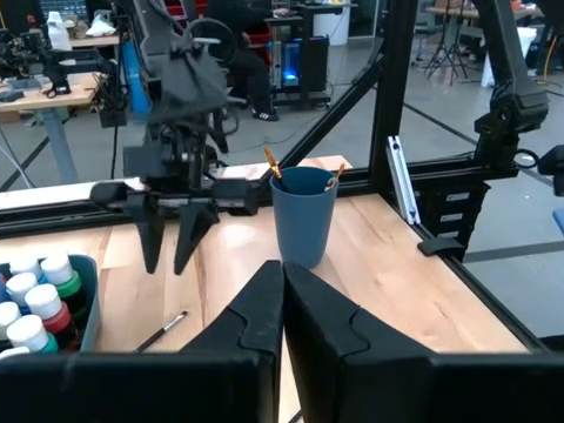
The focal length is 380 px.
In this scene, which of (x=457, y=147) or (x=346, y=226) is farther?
(x=457, y=147)

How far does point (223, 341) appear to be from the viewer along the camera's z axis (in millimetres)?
62

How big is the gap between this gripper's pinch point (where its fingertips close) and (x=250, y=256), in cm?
44.5

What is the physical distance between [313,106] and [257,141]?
1.135 meters

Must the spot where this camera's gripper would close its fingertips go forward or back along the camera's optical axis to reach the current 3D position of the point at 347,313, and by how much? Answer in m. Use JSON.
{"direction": "back", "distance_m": 0.037}

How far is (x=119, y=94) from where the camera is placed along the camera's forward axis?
77.49 inches

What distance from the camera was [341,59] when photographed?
4613 mm

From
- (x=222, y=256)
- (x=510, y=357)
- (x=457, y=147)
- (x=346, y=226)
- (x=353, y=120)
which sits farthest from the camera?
(x=353, y=120)

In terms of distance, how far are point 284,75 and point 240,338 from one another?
425.0 cm

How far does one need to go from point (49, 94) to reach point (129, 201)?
1684 millimetres

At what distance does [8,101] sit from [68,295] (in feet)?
5.685

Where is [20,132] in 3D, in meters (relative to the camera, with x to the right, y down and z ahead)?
(-2.423, -0.736, 3.306)

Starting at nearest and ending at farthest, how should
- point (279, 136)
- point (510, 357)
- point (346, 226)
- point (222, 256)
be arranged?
point (510, 357) < point (222, 256) < point (346, 226) < point (279, 136)

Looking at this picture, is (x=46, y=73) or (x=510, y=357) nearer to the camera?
(x=510, y=357)

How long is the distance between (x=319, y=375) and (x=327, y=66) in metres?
4.194

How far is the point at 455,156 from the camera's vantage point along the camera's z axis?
2.651 feet

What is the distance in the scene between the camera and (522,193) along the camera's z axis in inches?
97.82

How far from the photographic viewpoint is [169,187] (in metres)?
0.408

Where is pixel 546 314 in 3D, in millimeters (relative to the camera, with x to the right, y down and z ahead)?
(1046, 409, 1591)

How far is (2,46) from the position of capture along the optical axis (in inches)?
66.32

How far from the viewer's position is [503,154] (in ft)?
2.422

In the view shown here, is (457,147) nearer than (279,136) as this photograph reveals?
Yes

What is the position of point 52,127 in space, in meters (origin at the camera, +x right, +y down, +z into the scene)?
(-1.278, -0.468, 2.002)

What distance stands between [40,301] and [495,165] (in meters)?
0.772

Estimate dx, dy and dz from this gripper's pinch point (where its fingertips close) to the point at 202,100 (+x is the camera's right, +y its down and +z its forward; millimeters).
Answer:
(-78, -128, 256)

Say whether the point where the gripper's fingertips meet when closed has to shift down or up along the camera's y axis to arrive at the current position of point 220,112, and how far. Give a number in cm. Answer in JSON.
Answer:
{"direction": "up", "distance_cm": 12.0}

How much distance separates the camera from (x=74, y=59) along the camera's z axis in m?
1.739
